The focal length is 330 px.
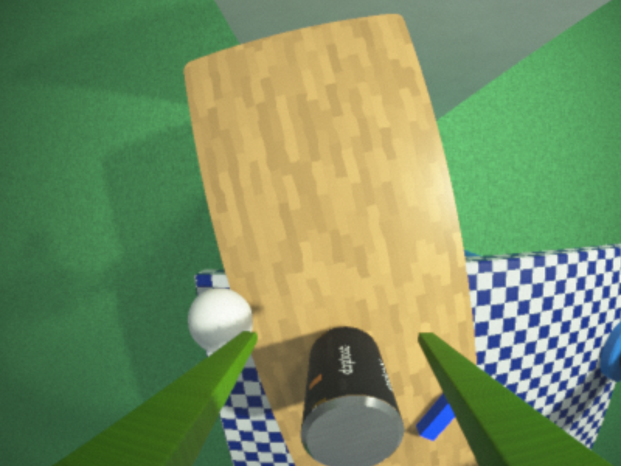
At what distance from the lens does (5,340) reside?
1.373m

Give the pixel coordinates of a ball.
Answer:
[218,317]

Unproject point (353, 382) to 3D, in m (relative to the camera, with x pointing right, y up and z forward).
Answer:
(0.026, -0.094, 0.189)

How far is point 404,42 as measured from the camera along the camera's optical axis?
10.37 inches

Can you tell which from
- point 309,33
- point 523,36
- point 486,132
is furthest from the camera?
point 486,132

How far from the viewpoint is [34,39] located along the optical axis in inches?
46.53

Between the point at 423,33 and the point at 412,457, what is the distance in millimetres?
624

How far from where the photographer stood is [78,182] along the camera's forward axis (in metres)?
1.236

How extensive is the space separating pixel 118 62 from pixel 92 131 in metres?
0.329

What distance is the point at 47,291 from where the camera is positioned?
1.303m

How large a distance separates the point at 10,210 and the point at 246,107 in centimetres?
189.7

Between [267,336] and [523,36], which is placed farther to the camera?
[523,36]

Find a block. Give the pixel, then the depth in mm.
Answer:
[435,420], 277 mm

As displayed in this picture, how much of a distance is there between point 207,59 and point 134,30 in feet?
4.481

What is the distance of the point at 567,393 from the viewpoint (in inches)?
11.32

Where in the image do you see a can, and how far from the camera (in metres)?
(350, 403), 0.172 metres

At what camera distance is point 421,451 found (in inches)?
11.92

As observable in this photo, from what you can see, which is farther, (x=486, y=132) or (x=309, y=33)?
(x=486, y=132)

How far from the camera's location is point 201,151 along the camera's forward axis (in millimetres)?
284

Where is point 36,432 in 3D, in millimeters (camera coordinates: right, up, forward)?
(-1982, -1390, 1443)
